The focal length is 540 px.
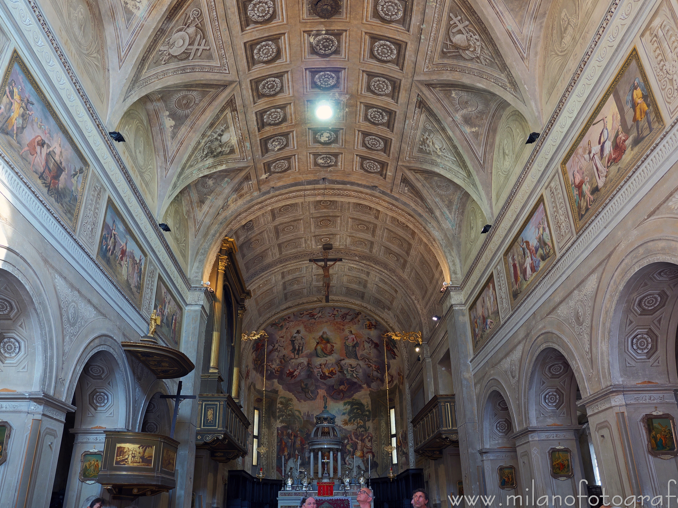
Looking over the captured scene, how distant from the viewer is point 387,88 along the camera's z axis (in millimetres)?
16319

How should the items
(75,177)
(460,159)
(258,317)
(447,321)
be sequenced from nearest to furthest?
(75,177) < (460,159) < (447,321) < (258,317)

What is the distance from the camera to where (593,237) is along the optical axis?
9363 millimetres

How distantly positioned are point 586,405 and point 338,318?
940 inches

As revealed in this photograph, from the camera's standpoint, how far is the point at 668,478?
7.88 meters

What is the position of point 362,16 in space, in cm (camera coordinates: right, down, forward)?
(63, -634, 1440)

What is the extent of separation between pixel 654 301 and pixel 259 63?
11.8 meters

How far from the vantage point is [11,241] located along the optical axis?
25.4ft

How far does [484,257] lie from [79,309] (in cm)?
1120

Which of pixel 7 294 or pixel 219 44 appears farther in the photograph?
pixel 219 44

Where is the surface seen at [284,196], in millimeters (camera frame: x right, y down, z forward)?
(-2135, -2243, 21227)

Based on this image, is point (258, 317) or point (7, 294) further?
point (258, 317)

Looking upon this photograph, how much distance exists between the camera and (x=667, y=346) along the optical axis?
8.56 meters

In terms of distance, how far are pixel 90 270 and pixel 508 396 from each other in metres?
10.2

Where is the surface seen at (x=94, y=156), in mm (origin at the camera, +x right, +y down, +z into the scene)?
(-4982, -1987, 11022)

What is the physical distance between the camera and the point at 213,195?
1916 cm

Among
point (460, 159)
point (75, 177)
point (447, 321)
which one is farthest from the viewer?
point (447, 321)

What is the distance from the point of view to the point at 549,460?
11.8 metres

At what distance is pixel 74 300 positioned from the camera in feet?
32.5

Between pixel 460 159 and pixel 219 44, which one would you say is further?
pixel 460 159

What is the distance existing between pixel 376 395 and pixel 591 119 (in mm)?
25451

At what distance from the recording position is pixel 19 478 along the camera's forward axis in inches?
310

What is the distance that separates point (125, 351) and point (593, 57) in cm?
1107
